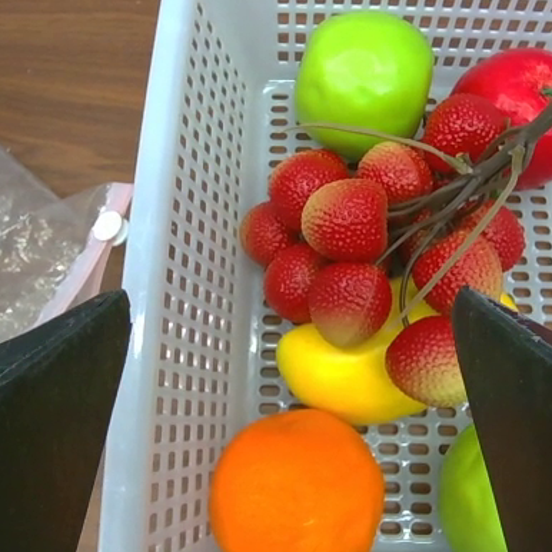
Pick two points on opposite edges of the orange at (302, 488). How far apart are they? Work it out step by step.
Real size ~ 7.2 cm
Opposite edges: (210, 488), (383, 488)
Apparent size = 383 - 210 = 173 px
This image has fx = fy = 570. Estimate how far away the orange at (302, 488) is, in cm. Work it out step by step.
Depth = focal length * real size / apparent size = 570 * 7.2 / 173 = 23.7 cm
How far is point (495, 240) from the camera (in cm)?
25.5
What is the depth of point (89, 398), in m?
0.121
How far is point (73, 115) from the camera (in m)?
0.357
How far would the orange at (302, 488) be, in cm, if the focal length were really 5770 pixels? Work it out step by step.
Depth = focal length * real size / apparent size = 5770 * 7.2 / 173 = 240.1 cm
